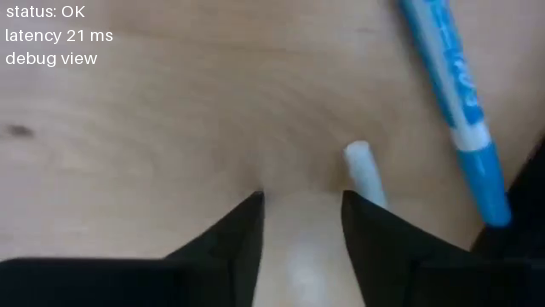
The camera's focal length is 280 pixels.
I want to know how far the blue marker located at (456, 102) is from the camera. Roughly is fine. 10 cm.
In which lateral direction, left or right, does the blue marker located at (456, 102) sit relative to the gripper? Right.
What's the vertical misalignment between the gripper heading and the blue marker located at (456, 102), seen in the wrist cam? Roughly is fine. Up 4 cm.
